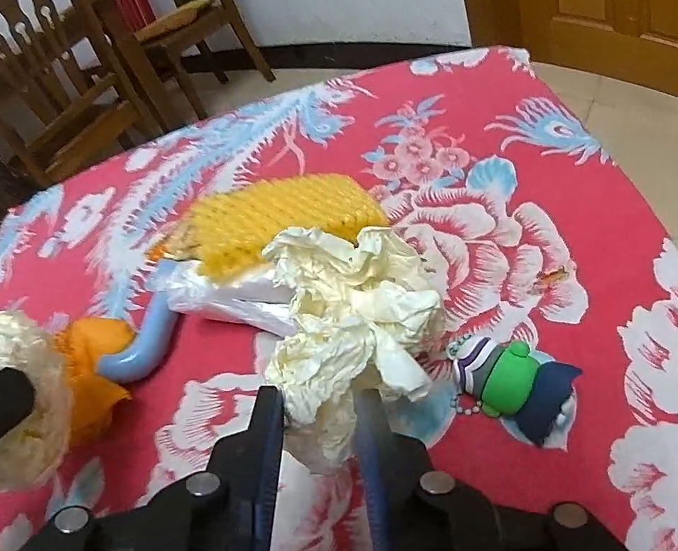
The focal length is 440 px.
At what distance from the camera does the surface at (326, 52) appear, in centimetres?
162.8 cm
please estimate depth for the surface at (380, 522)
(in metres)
0.071 m
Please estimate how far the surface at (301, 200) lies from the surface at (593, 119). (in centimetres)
123.7 cm
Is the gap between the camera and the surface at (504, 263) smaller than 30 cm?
yep
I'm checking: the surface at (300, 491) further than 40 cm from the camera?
nope
